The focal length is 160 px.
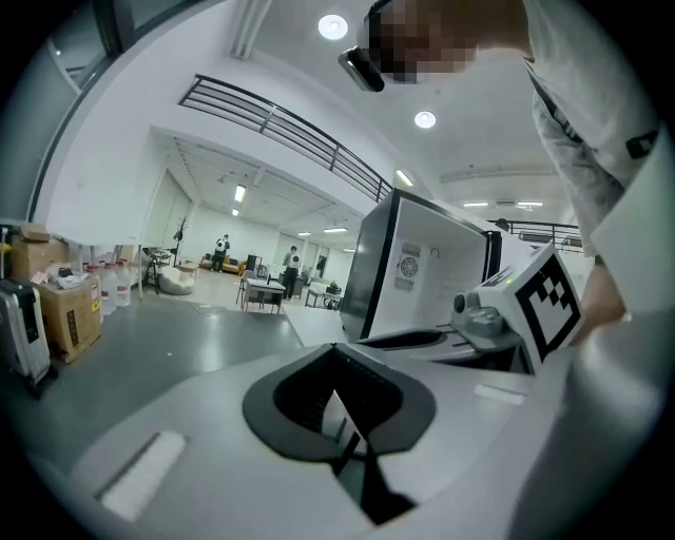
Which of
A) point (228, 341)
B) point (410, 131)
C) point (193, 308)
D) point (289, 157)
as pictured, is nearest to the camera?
point (228, 341)

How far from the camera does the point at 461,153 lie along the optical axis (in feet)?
13.035

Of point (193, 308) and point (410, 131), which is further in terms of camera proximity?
point (410, 131)

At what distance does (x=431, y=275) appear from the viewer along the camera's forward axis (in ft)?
2.093

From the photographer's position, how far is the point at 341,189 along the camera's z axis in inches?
121.42

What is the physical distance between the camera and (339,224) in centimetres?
517.5

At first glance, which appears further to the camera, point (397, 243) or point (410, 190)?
point (410, 190)

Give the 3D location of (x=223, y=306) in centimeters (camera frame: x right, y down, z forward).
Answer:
(-211.7, 78.6, 269.6)

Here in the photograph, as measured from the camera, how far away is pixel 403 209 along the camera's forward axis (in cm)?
44.8

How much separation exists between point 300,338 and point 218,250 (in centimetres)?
696.0

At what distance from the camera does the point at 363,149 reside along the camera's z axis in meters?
3.616

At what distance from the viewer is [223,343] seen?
4.508 feet

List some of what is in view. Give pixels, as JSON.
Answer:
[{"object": "suitcase", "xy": [21, 333]}]

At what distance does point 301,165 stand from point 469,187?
7.348m

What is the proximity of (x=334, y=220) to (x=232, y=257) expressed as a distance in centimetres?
450.9

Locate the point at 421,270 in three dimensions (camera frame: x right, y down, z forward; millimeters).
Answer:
(387, 19, 635)

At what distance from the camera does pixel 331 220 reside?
16.324ft

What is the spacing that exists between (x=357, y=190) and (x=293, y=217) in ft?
9.303
